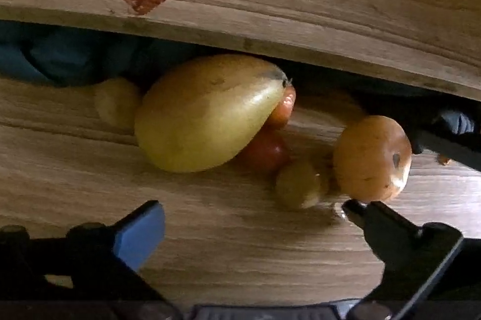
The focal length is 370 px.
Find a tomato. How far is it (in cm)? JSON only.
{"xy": [265, 154], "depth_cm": 18.4}
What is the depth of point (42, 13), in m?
0.132
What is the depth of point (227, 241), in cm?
17.5
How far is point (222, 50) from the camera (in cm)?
16.6
